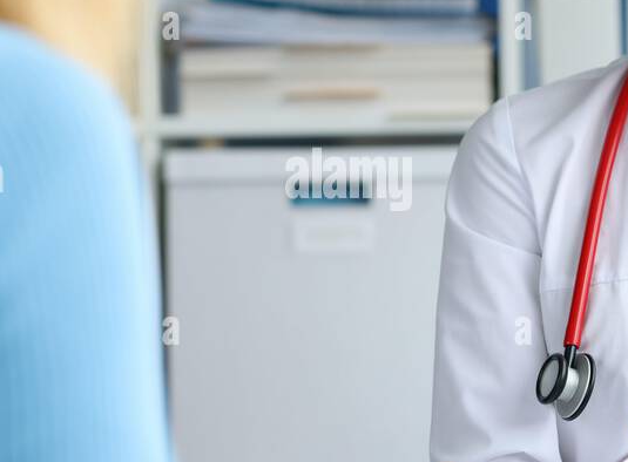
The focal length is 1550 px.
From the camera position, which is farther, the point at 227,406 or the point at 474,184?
the point at 227,406

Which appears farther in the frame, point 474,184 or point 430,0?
point 430,0

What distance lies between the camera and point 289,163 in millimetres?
2103

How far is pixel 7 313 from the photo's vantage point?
1.86 feet

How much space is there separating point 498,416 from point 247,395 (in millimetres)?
734

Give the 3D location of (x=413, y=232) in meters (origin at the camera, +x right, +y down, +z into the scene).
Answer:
(0.14, 0.00, 2.10)

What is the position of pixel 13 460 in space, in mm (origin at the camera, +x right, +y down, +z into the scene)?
(-110, 84, 568)

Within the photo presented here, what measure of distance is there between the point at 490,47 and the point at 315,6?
0.81ft

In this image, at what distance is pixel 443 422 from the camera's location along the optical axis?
145cm

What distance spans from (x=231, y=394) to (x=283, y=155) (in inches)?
13.1

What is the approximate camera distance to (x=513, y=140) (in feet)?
5.19

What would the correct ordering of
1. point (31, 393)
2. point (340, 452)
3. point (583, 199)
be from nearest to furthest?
1. point (31, 393)
2. point (583, 199)
3. point (340, 452)

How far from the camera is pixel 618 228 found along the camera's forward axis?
4.90 ft

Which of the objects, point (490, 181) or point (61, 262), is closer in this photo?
point (61, 262)

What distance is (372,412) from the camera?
209 centimetres

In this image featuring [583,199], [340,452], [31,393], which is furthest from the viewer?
[340,452]

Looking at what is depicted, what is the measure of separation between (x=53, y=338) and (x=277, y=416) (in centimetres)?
155

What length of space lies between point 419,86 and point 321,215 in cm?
22

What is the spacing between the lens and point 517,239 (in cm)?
153

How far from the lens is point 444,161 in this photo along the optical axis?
6.85ft

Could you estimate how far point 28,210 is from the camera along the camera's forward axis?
570mm

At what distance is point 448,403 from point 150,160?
0.82 m

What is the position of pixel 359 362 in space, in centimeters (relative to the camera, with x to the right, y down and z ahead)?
(6, 18, 210)
